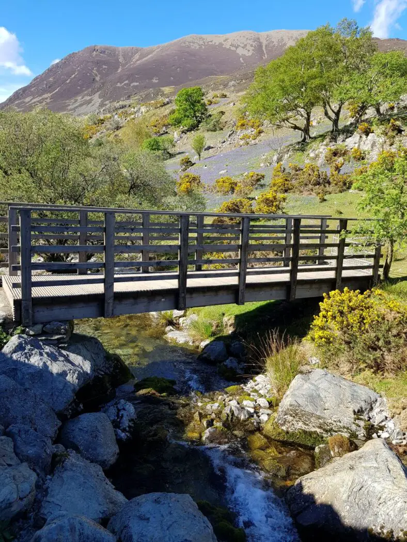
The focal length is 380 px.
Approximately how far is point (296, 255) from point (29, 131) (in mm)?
15994

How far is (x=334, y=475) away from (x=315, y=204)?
809 inches

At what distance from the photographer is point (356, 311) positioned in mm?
9438

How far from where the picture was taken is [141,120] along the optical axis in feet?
251

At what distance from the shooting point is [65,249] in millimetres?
7949

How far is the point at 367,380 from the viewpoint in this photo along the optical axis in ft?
27.8

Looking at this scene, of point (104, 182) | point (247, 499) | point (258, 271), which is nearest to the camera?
point (247, 499)

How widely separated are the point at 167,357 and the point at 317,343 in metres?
4.46

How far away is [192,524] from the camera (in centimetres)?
446

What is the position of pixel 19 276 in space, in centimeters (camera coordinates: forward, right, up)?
(1003, -491, -14)

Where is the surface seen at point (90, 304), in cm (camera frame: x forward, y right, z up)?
(861, -259, -77)

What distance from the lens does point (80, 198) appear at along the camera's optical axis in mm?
18922

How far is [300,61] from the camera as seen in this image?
4162cm

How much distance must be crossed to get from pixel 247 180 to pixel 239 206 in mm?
7297

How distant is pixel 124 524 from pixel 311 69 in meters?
45.4

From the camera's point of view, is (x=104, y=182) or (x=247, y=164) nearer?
(x=104, y=182)

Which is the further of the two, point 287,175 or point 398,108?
point 398,108

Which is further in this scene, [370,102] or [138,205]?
[370,102]

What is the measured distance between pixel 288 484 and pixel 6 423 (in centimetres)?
473

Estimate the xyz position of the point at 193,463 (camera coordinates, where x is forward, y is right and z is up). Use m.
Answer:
(6.89, -0.17, -3.53)

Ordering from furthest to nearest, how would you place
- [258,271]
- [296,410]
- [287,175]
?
[287,175]
[258,271]
[296,410]

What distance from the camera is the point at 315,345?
9797mm

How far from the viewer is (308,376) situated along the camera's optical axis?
845 cm
